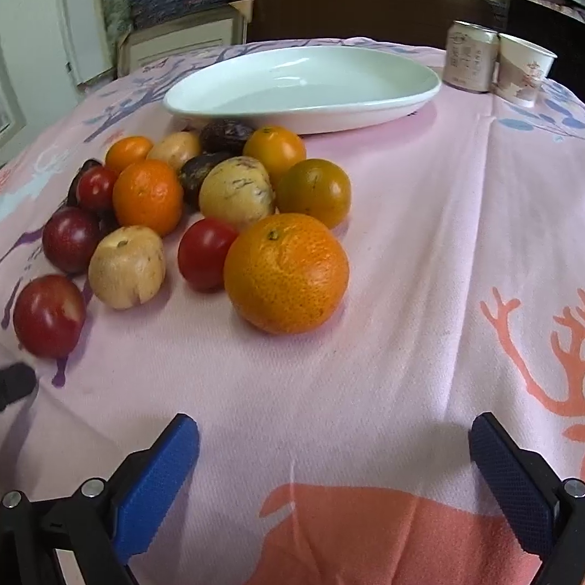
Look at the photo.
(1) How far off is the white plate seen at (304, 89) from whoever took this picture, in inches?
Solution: 11.3 inches
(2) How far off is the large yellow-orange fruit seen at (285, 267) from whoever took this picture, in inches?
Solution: 4.3 inches
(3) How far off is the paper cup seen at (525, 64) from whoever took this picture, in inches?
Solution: 10.0 inches
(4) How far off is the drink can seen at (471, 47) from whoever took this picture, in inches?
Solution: 10.6 inches
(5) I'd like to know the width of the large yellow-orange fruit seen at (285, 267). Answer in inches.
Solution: 1.7 inches
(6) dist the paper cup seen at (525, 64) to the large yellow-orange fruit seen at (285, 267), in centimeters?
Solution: 39.2 centimeters
